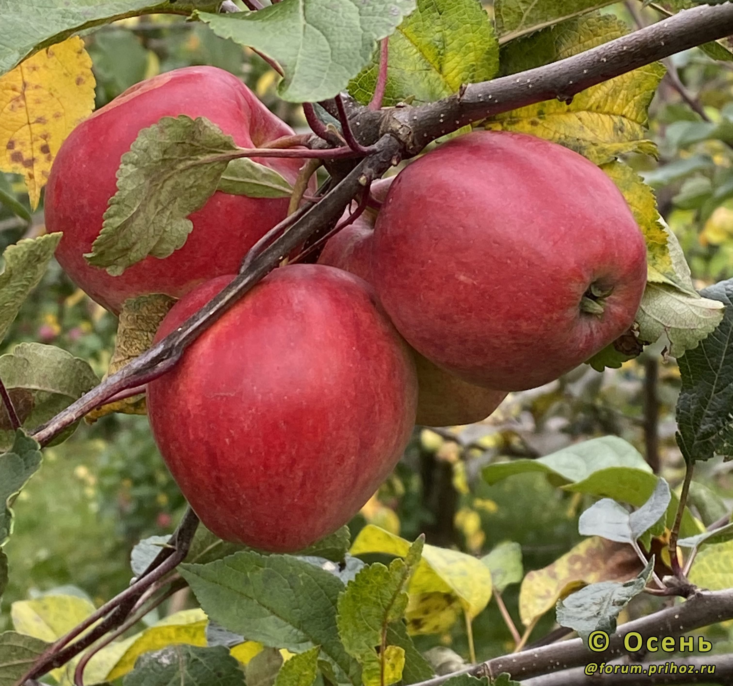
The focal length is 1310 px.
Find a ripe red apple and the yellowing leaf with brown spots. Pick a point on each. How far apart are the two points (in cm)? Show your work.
Ripe red apple: pixel (286, 407), depth ≈ 31.9 cm
Yellowing leaf with brown spots: pixel (575, 574), depth ≈ 49.7 cm
Offset across the image ≈ 12.2 cm
Depth offset = 49.7 - 31.9 = 17.8 cm
Total distance = sqrt(offset across the image^2 + depth offset^2) = sqrt(12.2^2 + 17.8^2) = 21.6 cm
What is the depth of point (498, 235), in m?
0.318
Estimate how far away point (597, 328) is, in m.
0.331
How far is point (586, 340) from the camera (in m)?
0.331
